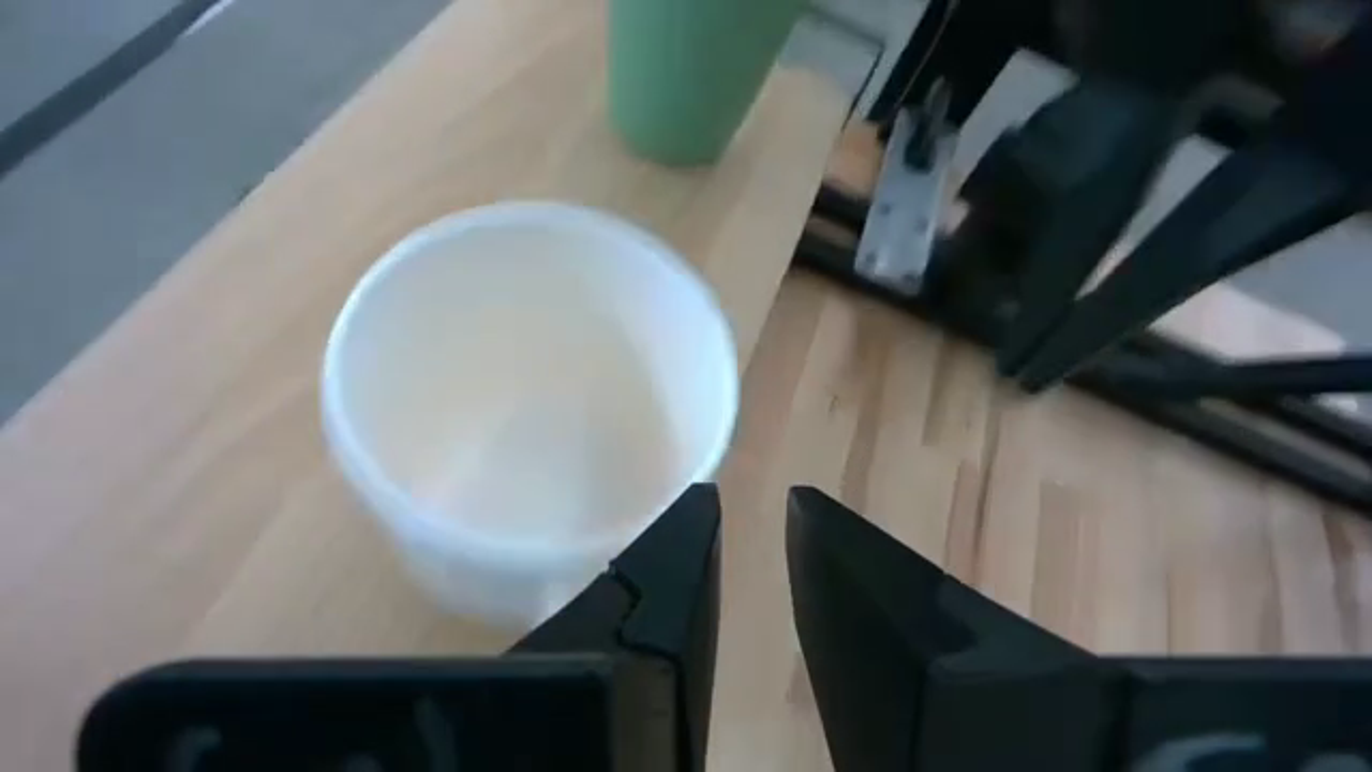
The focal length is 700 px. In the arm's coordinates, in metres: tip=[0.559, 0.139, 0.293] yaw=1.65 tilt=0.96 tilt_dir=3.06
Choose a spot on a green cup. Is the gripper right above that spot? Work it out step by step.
Green cup: at (693, 46)
Spot straight below the gripper: (637, 679)
Offset right in the image ≈ -0.002 m
Offset up in the image ≈ 0.205 m
Image right, in the arm's axes = (cos(yaw), sin(yaw)) = (cos(1.65), sin(1.65)) = (-0.079, 0.997)
Image up, in the arm's axes = (-sin(yaw), cos(yaw)) = (-0.997, -0.079)
Move = offset right · image right + offset up · image up = -0.002 · (-0.079, 0.997) + 0.205 · (-0.997, -0.079) = (-0.204, -0.018) m
New position = tip + move = (0.559, 0.139) + (-0.204, -0.018) = (0.355, 0.121) m
Length of the move = √((-0.204)² + (-0.018)²) = 0.205 m
Lined up (within 0.02 m)? 0.205 ≥ 0.02, so no
